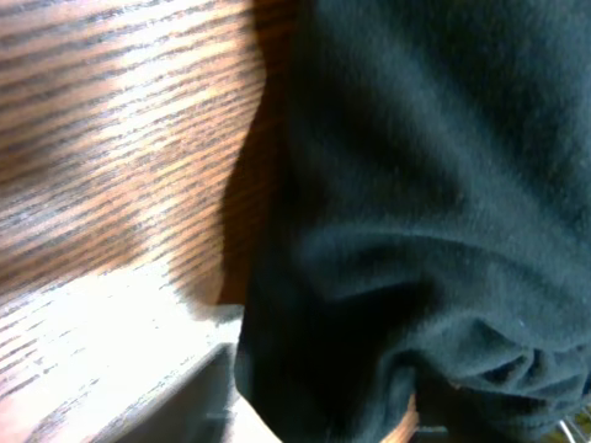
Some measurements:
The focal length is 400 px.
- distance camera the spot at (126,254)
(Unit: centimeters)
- 10.7 cm, roughly.
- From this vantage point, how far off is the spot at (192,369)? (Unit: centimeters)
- Around 13.3 cm.
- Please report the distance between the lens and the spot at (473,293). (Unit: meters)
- About 0.101 m from the camera.
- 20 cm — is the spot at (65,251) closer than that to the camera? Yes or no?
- Yes.
